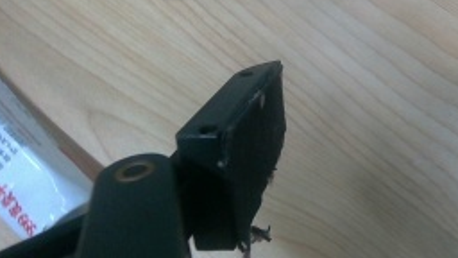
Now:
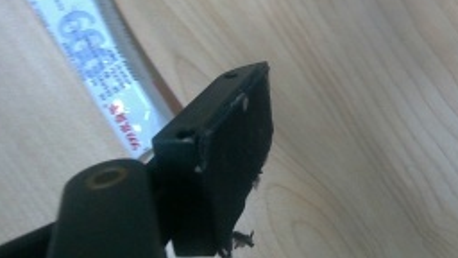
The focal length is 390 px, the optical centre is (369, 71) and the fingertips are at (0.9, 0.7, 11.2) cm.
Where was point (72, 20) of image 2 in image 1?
out of view
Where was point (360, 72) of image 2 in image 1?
[320, 67]
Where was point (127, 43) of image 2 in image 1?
[20, 112]
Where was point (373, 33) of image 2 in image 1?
[321, 20]
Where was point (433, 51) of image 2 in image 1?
[399, 19]
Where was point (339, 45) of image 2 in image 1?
[284, 44]
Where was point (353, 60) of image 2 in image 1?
[307, 55]
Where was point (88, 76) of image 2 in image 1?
out of view
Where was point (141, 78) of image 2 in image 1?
[36, 144]
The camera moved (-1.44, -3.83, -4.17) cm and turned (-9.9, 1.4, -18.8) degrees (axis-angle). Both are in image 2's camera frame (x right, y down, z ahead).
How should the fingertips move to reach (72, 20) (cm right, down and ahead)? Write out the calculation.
Same point in image 1: out of view, so can't triangulate
Depth: about 16.6 cm
Right of the camera: about -12.8 cm
Down from the camera: about -2.2 cm
Offset = (right, down, depth) - fingertips = (-12.8, -2.2, 16.6) - (0.9, 0.7, 11.2) = (-13.7, -2.9, 5.4) cm
Between the fingers? no
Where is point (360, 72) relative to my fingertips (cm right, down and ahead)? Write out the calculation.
Same point in image 1: (320, 67)
Lens distortion: small
With the camera's turn undone = (320, 67) rotated by (9.9, -1.4, 18.8) degrees = (324, -18)
Parallax in y = -18 - 72 = -90 px
Pixels from centre = -18 - 71 = -89 px
Depth = (focal length * move down - pixels from centre * move ahead) / parallax = (390 * (-3.83) - (-89) * (-4.17)) / (-90) = (-1493.7 - 371.13) / (-90) = -1864.83 / (-90) = 20.7 cm
Right of the camera = (x - centre x) * depth / focal length = (360 - 369) * 20.7 / 390 = -0.5 cm
Down from the camera = (y - centre y) * depth / focal length = (72 - 71) * 20.7 / 390 = 0.1 cm
Offset = (right, down, depth) - fingertips = (-0.5, 0.1, 20.7) - (0.9, 0.7, 11.2) = (-1.4, -0.6, 9.5) cm
Between the fingers? no
